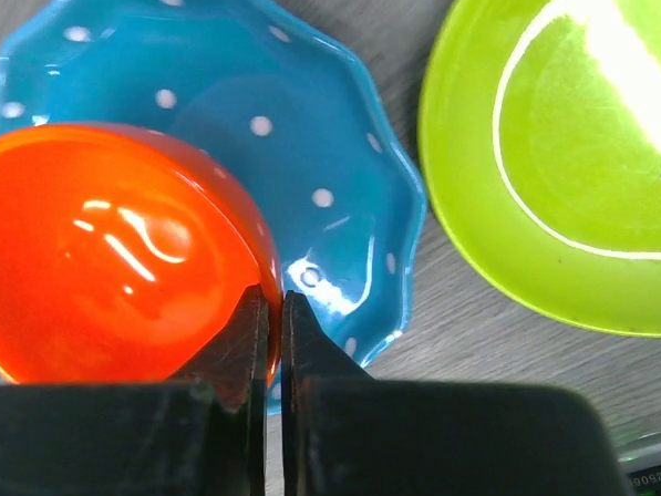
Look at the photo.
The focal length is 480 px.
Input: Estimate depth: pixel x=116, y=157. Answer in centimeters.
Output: It's 14.0 cm away.
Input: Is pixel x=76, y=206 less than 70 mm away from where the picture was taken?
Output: No
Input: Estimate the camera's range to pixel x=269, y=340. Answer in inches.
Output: About 4.0 in from the camera.
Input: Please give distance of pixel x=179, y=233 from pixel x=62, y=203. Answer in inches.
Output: Somewhere around 1.5 in.
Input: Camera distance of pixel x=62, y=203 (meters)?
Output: 0.149 m, roughly.
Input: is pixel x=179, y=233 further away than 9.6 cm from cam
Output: Yes
